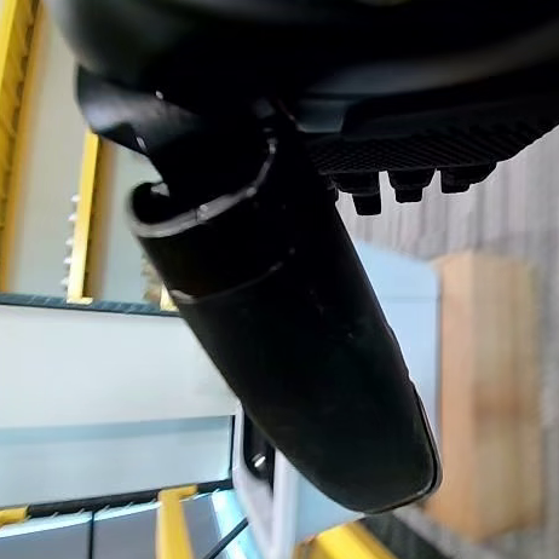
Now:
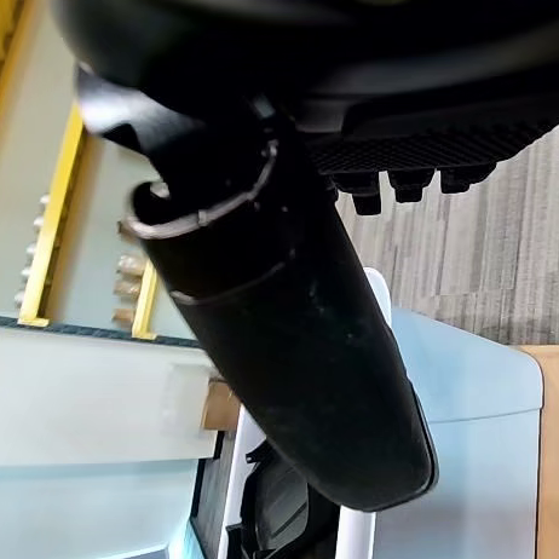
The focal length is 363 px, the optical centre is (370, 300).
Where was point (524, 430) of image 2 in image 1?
[418, 309]
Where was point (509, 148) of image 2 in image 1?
on the gripper
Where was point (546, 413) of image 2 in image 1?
[440, 301]
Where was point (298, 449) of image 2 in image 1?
on the gripper
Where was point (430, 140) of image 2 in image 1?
on the gripper
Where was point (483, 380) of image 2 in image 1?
[382, 275]
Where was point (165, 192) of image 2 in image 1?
on the gripper
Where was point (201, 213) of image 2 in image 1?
on the gripper
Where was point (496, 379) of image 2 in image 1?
[393, 275]
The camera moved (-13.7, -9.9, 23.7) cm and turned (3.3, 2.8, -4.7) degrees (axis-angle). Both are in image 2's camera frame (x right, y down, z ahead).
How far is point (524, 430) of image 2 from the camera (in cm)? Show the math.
Match in image 1: (418, 309)
Lens distortion: small
Corrected for the turn = (418, 309) rotated by (-3.3, -2.8, 4.7) degrees = (398, 333)
Shift in x = 398 - 524 = -126 px
Pixels from centre = 398 - 370 = 28 px
Depth = (focal length * move right - pixels from centre * move ahead) / shift = (363 * (-13.7) - 28 * 23.7) / (-126) = (-4973.1 - 663.6) / (-126) = -5636.7 / (-126) = 44.7 cm
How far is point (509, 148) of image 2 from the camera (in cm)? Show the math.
Match in image 1: it moves with the camera, so can't triangulate
Depth: about 6.2 cm
